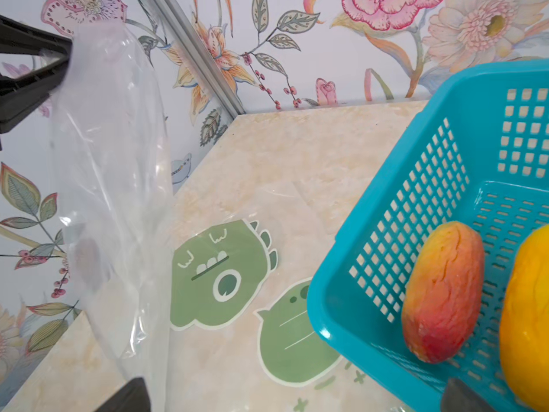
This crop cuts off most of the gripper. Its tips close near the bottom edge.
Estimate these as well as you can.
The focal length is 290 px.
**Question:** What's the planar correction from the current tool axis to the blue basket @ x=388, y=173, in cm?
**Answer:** right by 7.1 cm, then up by 2.2 cm

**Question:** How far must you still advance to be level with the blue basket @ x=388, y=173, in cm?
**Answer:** 17.1 cm

